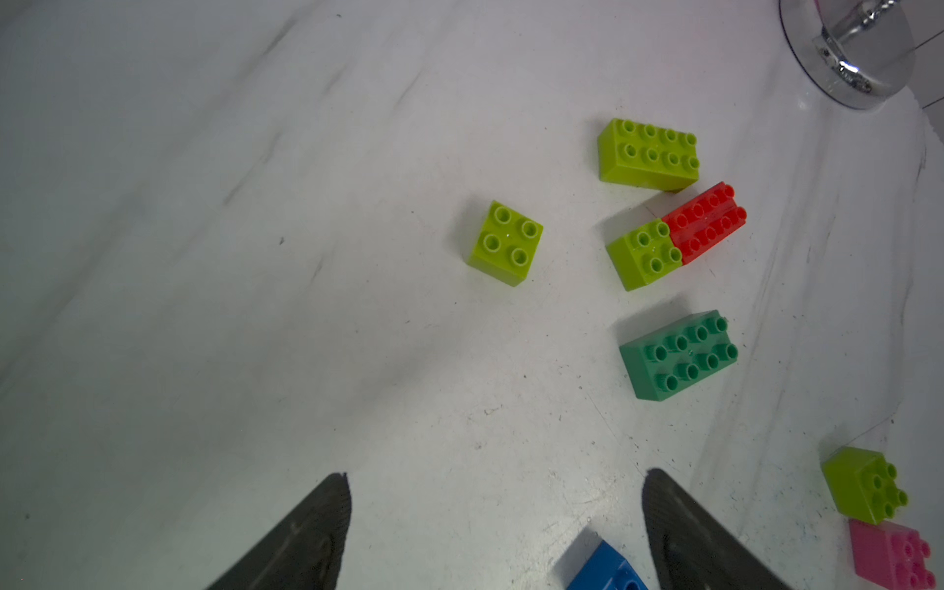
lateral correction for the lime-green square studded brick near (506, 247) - 0.010 metres to the right
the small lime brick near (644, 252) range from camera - 0.199 metres
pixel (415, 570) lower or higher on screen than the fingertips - lower
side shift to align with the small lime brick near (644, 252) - 0.093 metres to the right
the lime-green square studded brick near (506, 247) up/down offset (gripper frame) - 0.030 metres up
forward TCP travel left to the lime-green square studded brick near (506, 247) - 0.107 metres
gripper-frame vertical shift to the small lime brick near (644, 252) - 0.020 metres up
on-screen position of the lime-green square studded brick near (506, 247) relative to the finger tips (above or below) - above
